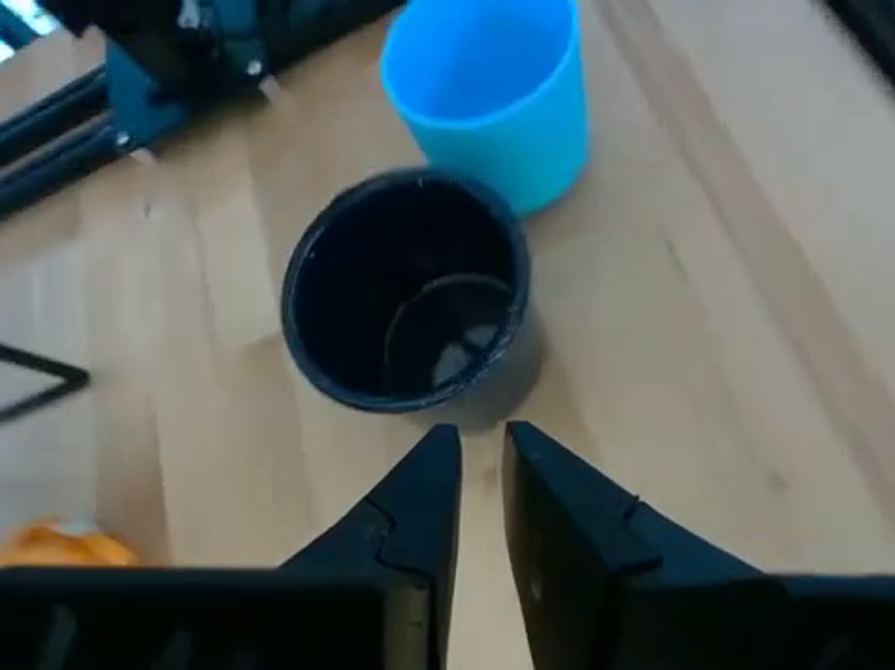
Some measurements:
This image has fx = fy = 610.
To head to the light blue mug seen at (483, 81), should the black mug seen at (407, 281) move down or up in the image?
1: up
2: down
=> 1
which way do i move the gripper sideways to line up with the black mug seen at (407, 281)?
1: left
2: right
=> 1
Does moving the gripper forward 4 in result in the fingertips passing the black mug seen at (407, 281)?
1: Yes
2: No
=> 2
